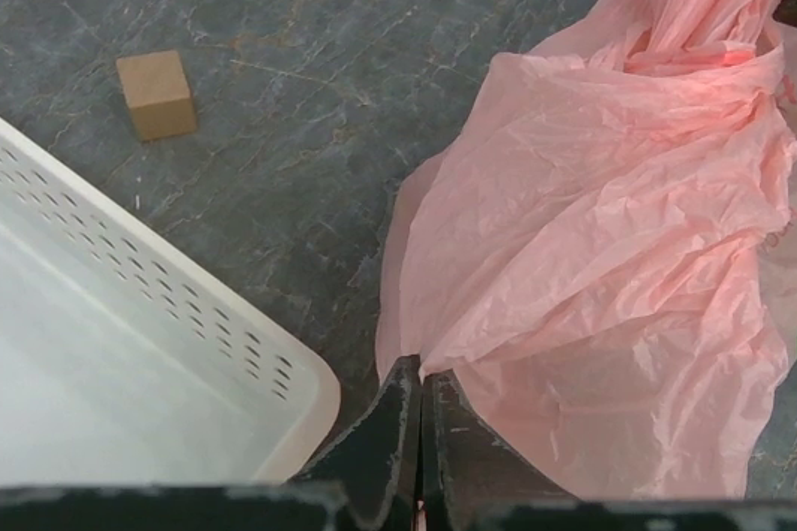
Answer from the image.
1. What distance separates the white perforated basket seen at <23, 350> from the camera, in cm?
28.6 cm.
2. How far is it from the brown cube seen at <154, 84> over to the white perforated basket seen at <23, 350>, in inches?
5.5 in.
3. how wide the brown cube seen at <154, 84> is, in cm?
3.0 cm.
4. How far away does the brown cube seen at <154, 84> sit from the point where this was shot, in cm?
31.9 cm.
